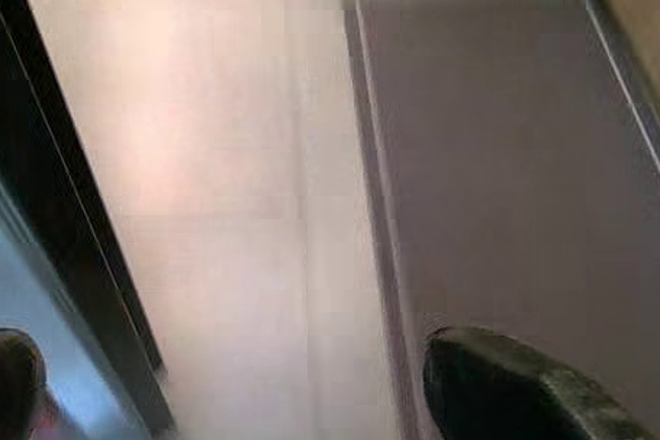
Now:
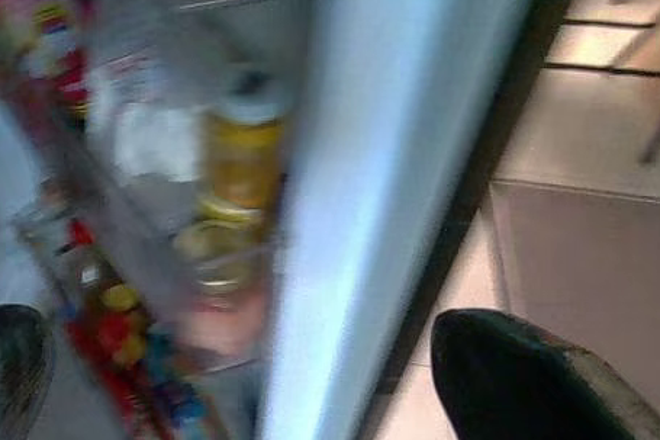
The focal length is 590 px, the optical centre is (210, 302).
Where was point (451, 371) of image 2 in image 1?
on the gripper
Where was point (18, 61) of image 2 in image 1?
out of view
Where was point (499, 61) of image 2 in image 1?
out of view
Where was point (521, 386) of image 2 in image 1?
on the gripper
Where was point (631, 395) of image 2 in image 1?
on the gripper
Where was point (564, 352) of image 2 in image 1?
on the gripper
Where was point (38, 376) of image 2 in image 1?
on the gripper
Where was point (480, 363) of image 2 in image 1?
on the gripper
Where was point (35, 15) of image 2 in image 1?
out of view
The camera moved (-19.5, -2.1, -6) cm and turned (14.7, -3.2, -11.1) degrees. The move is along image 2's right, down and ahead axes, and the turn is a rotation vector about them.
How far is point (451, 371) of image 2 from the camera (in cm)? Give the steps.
Same point in image 1: it moves with the camera, so can't triangulate
Depth ≈ 9.6 cm
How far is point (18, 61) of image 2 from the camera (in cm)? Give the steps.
Same point in image 1: out of view, so can't triangulate
Depth ≈ 47.9 cm
